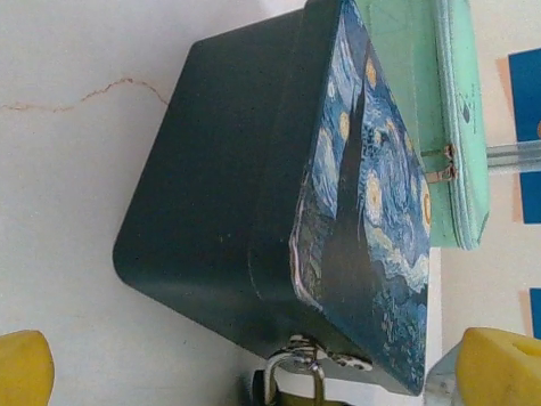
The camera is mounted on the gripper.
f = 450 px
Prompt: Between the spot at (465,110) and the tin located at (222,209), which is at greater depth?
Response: The spot at (465,110).

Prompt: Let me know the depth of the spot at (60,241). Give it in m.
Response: ~0.142 m.

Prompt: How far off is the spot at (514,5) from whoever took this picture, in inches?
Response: ~21.0 in.

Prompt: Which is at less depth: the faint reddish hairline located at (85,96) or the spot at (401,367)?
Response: The faint reddish hairline located at (85,96).

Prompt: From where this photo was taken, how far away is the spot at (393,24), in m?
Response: ~0.369 m.

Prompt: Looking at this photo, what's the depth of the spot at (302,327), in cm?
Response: ~15.9 cm.

